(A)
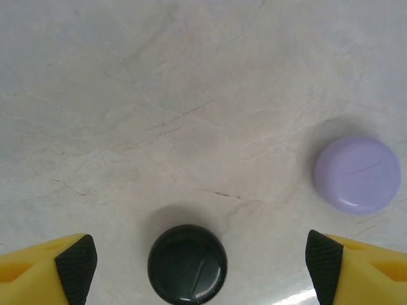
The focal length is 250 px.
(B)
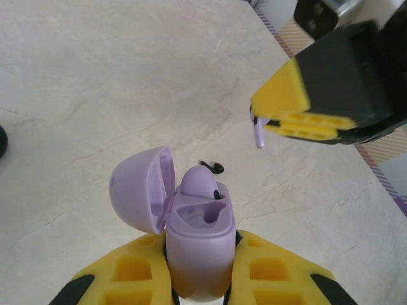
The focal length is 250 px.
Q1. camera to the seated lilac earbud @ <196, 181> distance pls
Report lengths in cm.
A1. Maybe 8.3cm.

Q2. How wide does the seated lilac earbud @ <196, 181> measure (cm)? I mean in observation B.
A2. About 1.2cm, judging by the image.

